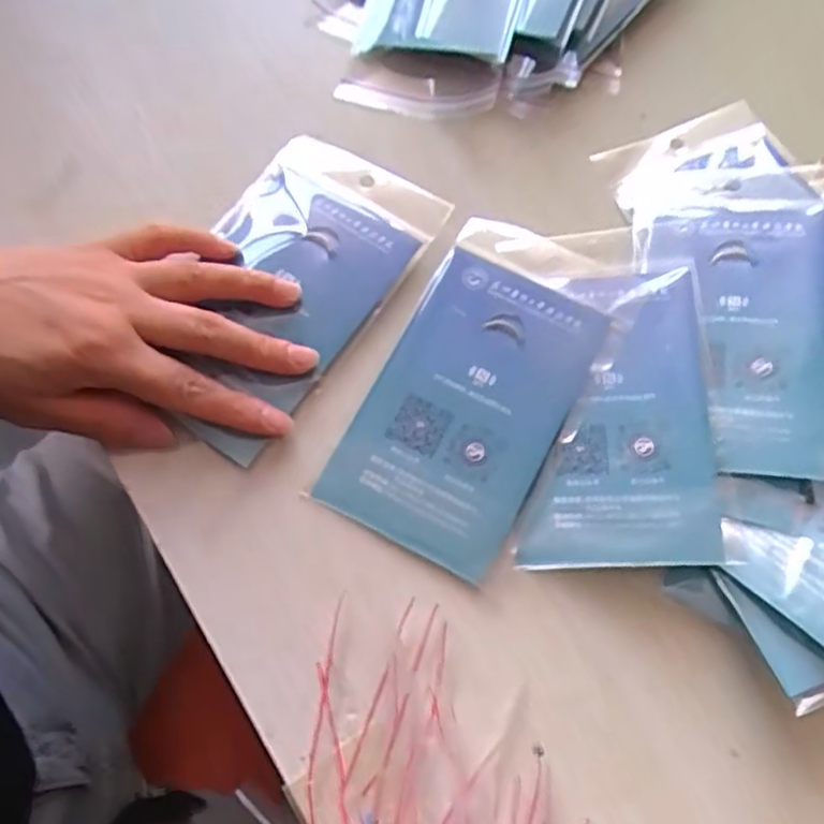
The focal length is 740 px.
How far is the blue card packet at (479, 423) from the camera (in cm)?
32.9
